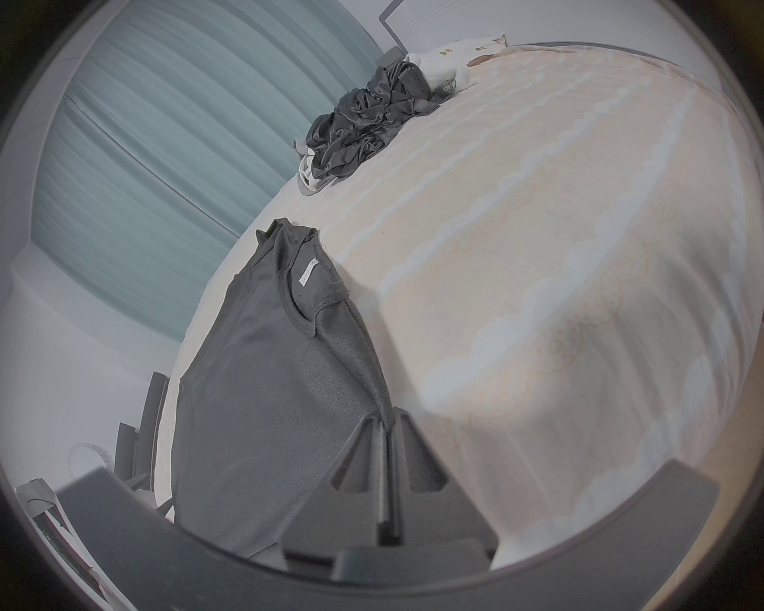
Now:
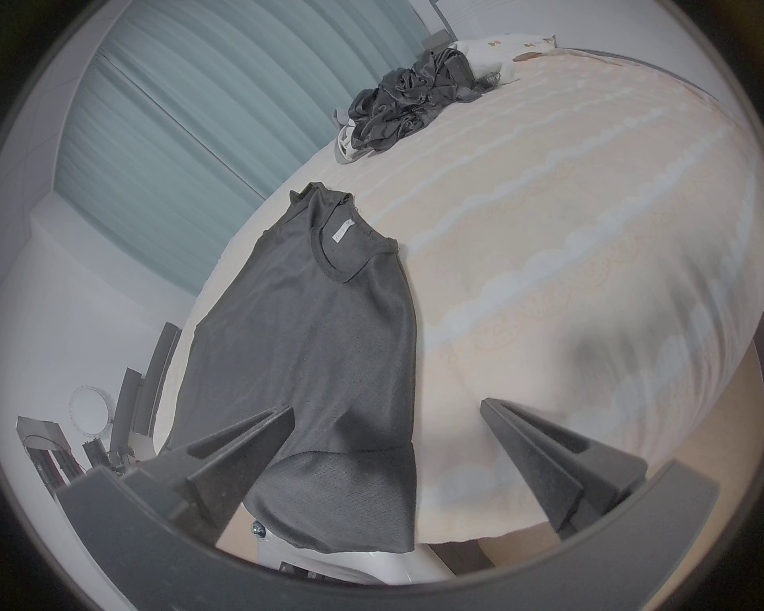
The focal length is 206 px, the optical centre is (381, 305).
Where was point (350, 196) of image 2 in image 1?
[315, 231]
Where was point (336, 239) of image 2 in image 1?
[302, 282]
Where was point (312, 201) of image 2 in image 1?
[278, 239]
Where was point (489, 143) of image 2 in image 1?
[455, 154]
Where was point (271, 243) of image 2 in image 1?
[243, 289]
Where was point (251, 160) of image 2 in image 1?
[222, 199]
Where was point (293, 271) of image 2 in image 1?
[263, 322]
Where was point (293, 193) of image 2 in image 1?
[259, 233]
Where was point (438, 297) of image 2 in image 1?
[421, 354]
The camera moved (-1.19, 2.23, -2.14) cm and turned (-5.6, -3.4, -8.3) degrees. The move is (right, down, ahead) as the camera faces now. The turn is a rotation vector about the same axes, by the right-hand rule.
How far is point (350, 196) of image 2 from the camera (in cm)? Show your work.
Same point in image 1: (315, 231)
Lens distortion: too large to triangulate
Depth by eye ≈ 27.9 cm
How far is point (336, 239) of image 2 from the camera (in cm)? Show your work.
Same point in image 1: (302, 282)
Lens distortion: small
With the camera's turn undone = (302, 282) rotated by (5.6, 3.4, 8.3) degrees = (320, 252)
Disparity in x = 320 - 336 = -16 px
Pixels from centre = 320 - 381 = -61 px
Depth = (focal length * move right - pixels from centre * move ahead) / disparity = (206 * (-1.19) - (-61) * (-2.14)) / (-16) = (-245.14 - 130.54) / (-16) = -375.68 / (-16) = 23.5 cm
